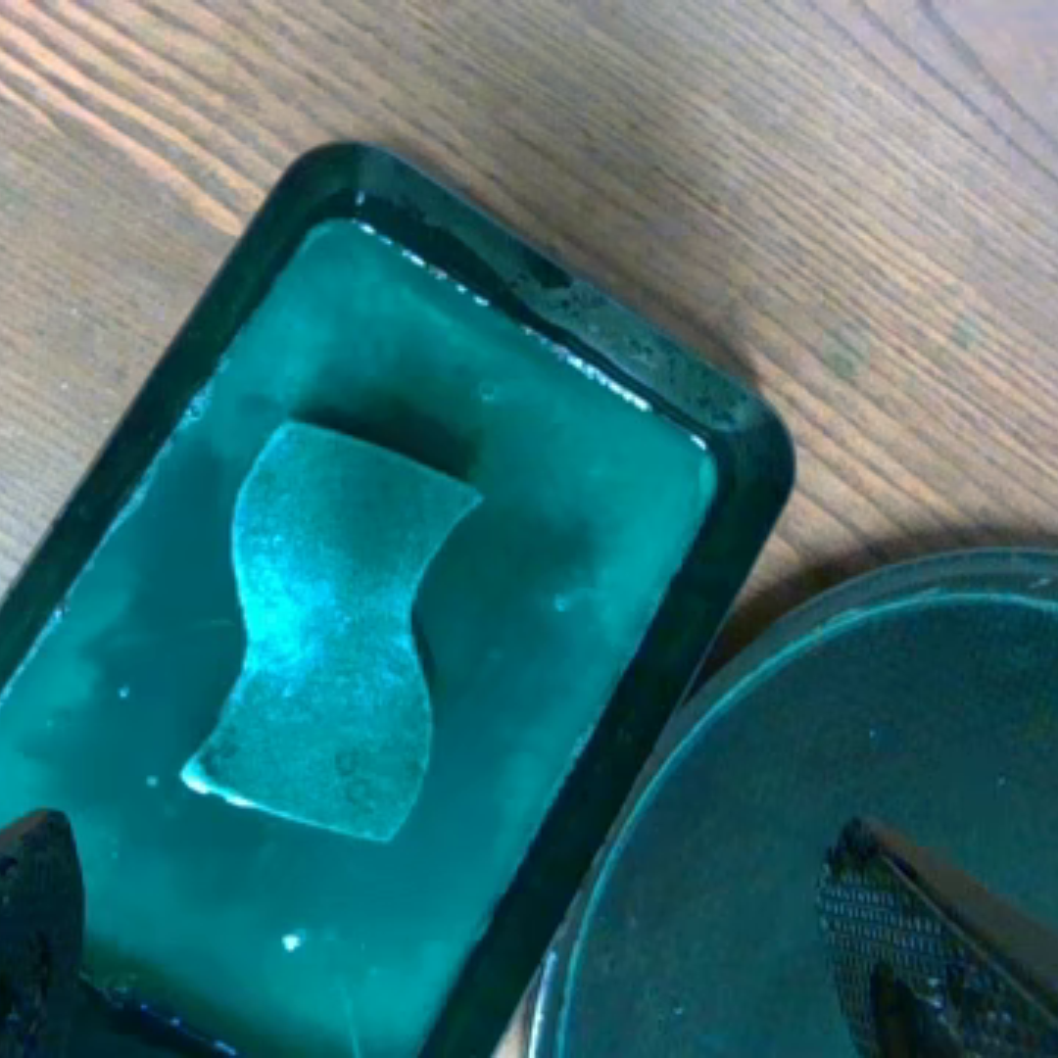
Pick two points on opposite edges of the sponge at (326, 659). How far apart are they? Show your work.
Physical size ~ 11.5 cm
Edge pixels: (295, 820), (369, 446)
Size in pixels = sqrt((369 - 295)**2 + (820 - 446)**2) = 381 px
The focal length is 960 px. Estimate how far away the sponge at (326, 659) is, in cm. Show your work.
Depth = focal length * physical size / size in pixels = 960 * 11.5 / 381 = 29.0 cm
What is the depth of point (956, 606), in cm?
35.1
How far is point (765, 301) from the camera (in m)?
0.356
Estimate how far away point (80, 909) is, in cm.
9.9
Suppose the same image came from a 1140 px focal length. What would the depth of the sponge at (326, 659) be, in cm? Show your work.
Depth = focal length * physical size / size in pixels = 1140 * 11.5 / 381 = 34.4 cm
